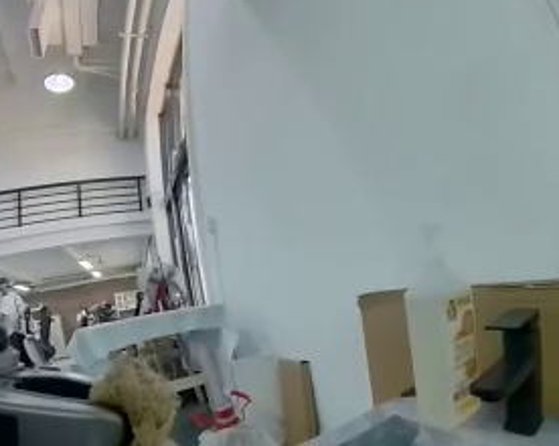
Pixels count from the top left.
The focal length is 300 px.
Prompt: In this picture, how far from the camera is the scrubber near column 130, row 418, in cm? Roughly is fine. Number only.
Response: 14

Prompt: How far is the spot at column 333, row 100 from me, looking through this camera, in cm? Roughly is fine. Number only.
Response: 89

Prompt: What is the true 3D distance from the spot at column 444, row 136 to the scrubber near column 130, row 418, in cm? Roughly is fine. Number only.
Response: 64

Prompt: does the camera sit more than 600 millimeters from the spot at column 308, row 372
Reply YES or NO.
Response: YES

